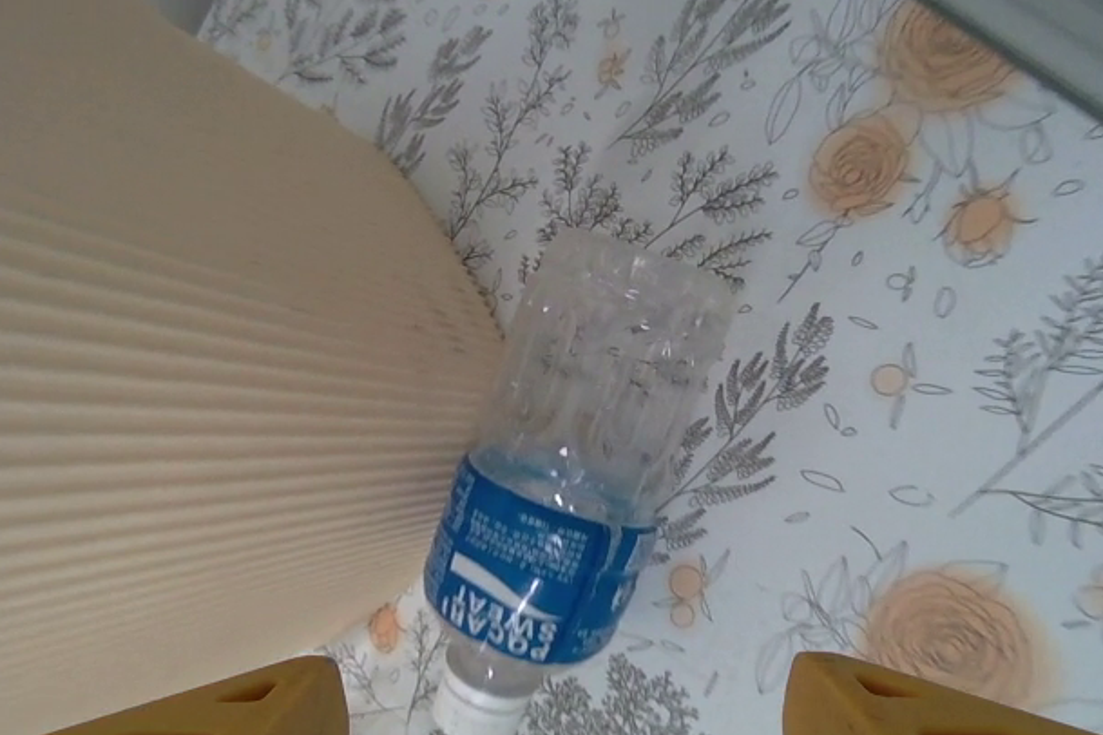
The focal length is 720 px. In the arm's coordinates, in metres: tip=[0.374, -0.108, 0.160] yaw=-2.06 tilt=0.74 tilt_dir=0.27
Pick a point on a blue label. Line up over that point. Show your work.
Blue label: pixel (560, 524)
Where the gripper would land: (820, 565)
Offset right in the image ≈ -0.055 m
Offset up in the image ≈ 0.014 m
Image right, in the arm's axes = (cos(yaw), sin(yaw)) = (cos(-2.06), sin(-2.06)) = (-0.470, -0.883)
Image up, in the arm's axes = (-sin(yaw), cos(yaw)) = (0.883, -0.470)
Move = offset right · image right + offset up · image up = -0.055 · (-0.470, -0.883) + 0.014 · (0.883, -0.470) = (0.038, 0.042) m
Target = tip + move = (0.374, -0.108) + (0.038, 0.042) = (0.412, -0.066) m
Distance to move = √(0.038² + 0.042²) = 0.057 m
Lined up already (within 0.02 m)? 0.057 ≥ 0.02, so no
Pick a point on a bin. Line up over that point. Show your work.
Bin: pixel (162, 361)
Where the gripper would land: (820, 565)
Offset right in the image ≈ -0.094 m
Offset up in the image ≈ 0.052 m
Image right, in the arm's axes = (cos(yaw), sin(yaw)) = (cos(-2.06), sin(-2.06)) = (-0.470, -0.883)
Image up, in the arm's axes = (-sin(yaw), cos(yaw)) = (0.883, -0.470)
Move = offset right · image right + offset up · image up = -0.094 · (-0.470, -0.883) + 0.052 · (0.883, -0.470) = (0.090, 0.059) m
Target = tip + move = (0.374, -0.108) + (0.090, 0.059) = (0.464, -0.049) m
Distance to move = √(0.090² + 0.059²) = 0.108 m
Lined up already (within 0.02 m)? 0.108 ≥ 0.02, so no
